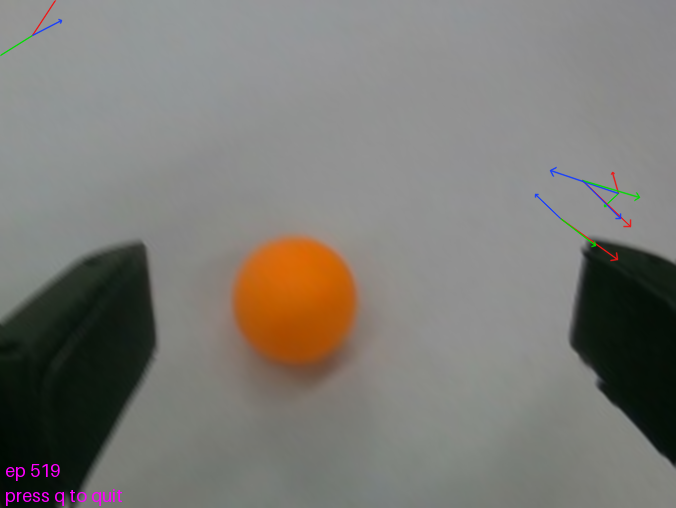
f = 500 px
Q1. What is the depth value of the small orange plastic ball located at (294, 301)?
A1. 5.7 inches.

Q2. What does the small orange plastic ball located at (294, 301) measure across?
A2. 1.5 inches.

